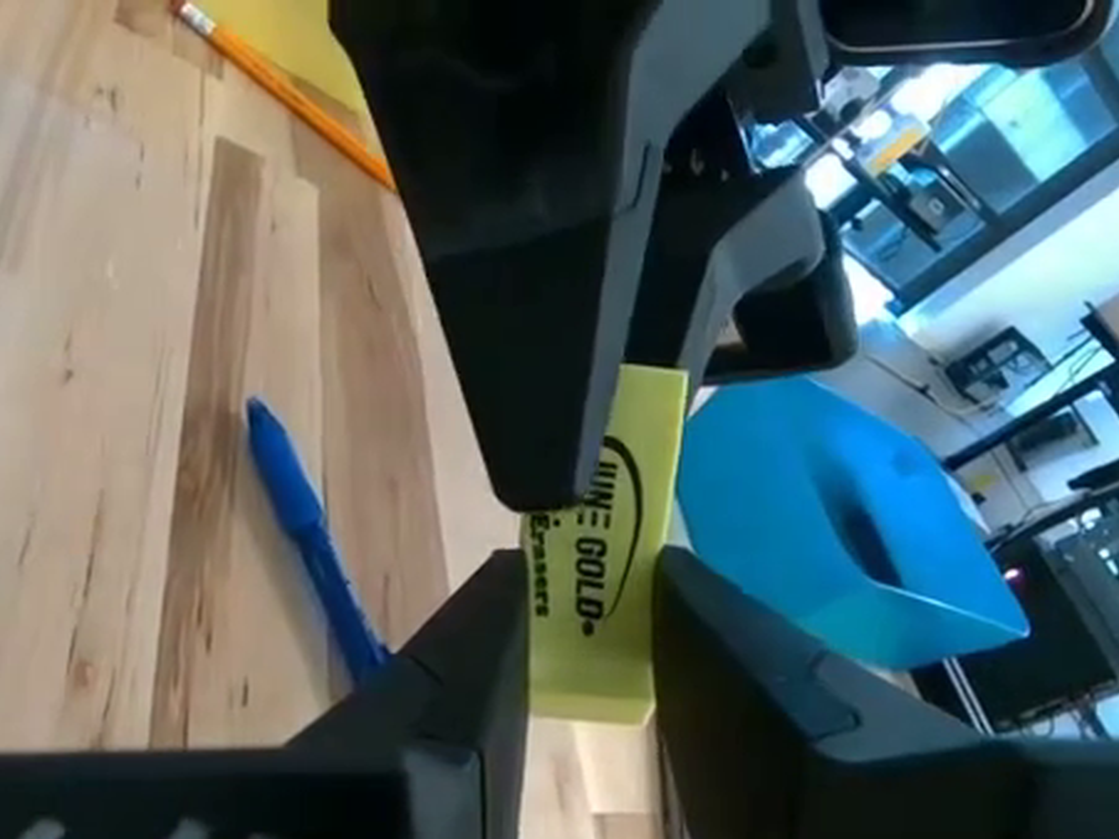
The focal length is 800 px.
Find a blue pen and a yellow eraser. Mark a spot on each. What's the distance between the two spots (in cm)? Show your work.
Blue pen: at (298, 508), depth ≈ 22.5 cm
Yellow eraser: at (590, 543), depth ≈ 10.6 cm
Gap across the image ≈ 7.2 cm
Depth gap = 22.5 − 10.6 = 11.9 cm
Straight-line distance = √(gap across the image² + depth gap²) = √(7.2² + 11.9²) = 13.9 cm
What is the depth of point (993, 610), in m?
0.418
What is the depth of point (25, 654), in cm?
16.5
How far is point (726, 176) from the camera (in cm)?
14.6
